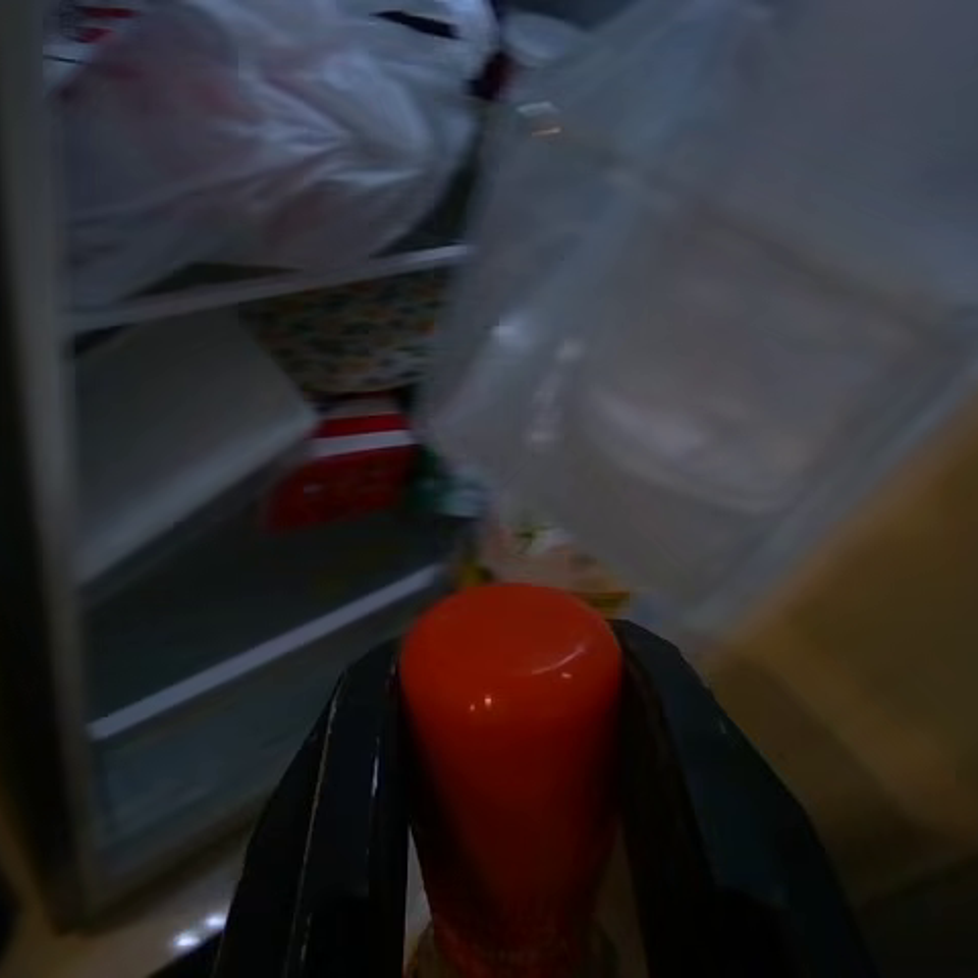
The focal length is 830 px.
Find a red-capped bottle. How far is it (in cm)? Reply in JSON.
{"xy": [508, 701], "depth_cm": 8.2}
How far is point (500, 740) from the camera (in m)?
0.08
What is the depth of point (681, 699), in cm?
8.1
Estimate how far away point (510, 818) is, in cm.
8.6
